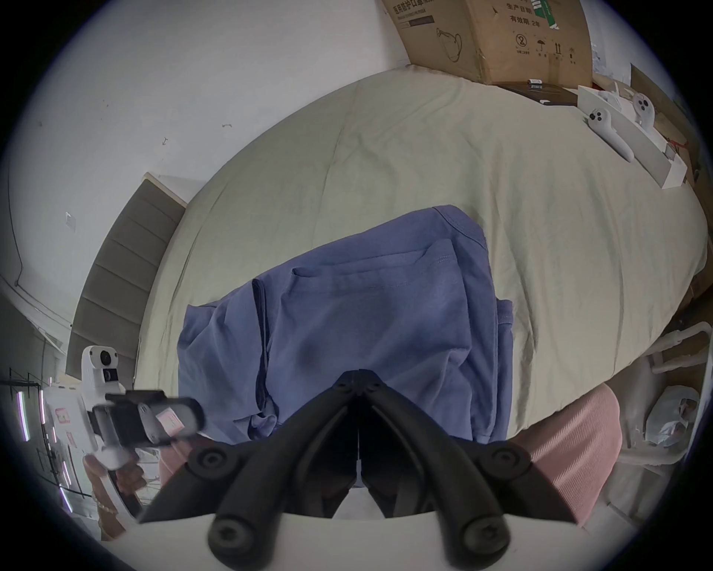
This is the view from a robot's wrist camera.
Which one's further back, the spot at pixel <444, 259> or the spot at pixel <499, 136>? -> spot at pixel <499, 136>
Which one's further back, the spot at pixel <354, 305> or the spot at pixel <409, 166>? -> spot at pixel <409, 166>
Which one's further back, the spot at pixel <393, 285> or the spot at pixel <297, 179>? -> spot at pixel <297, 179>
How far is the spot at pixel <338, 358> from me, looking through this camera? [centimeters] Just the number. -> 17.8
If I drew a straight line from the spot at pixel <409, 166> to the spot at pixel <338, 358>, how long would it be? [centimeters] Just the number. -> 24.8
